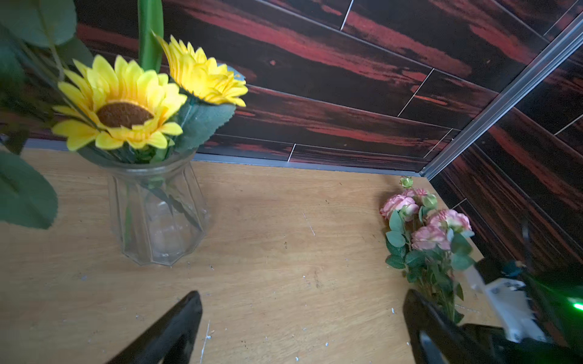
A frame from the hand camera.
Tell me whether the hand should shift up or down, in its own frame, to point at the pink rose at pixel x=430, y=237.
down
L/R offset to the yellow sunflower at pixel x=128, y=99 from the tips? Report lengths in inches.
left by 5.1 in
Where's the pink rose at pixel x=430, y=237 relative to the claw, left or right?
right
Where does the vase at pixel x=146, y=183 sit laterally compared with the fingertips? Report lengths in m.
left by 0.123 m
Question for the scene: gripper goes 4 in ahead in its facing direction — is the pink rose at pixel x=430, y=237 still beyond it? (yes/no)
yes
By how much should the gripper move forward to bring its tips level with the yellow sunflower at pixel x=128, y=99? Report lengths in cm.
10.3 cm
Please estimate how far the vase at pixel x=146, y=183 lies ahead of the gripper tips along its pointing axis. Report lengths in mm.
85 mm
